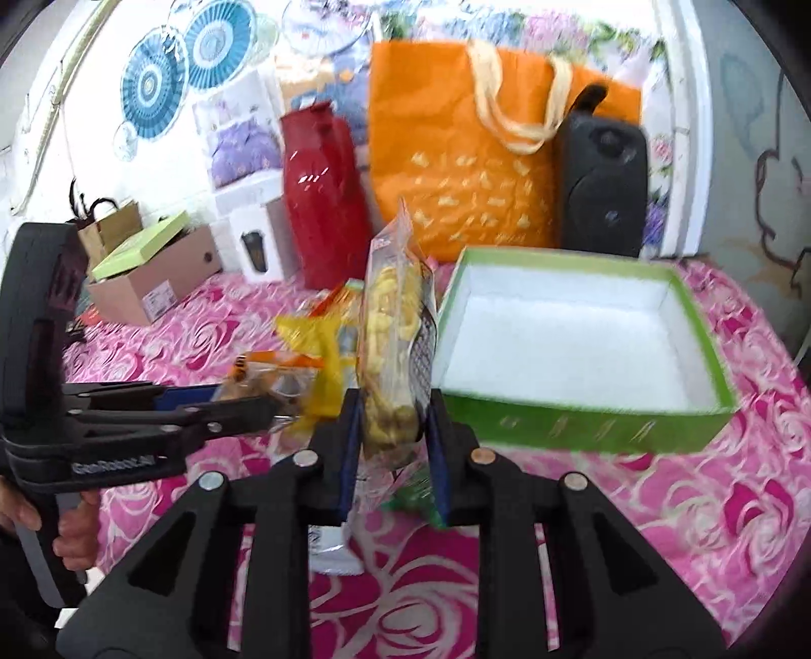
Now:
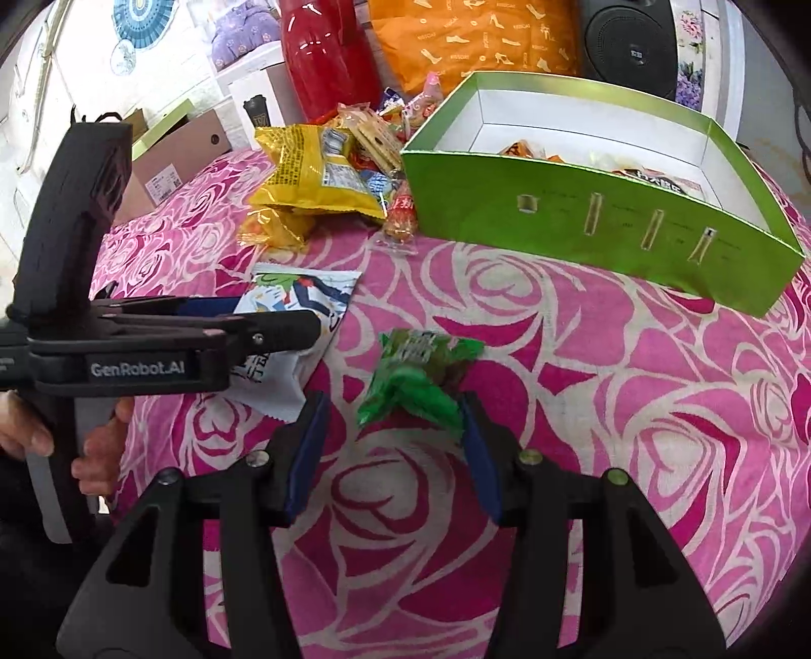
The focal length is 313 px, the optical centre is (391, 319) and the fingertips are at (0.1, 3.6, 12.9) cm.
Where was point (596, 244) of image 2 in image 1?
[559, 439]
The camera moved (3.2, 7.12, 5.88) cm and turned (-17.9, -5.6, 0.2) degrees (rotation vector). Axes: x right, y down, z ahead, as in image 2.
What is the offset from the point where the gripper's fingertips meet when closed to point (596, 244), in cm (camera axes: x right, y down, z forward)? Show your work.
Same point in image 1: (559, 439)
Lens distortion: too large to triangulate
Depth by eye: about 14.7 cm
Right of the camera: about 11.8 cm
Down from the camera: about -4.3 cm
Offset = (right, down, depth) - fingertips = (11.8, -4.3, 14.7) - (0.1, 3.6, 12.9) = (11.7, -7.9, 1.8) cm
Would closing now pinch that exact spot? no
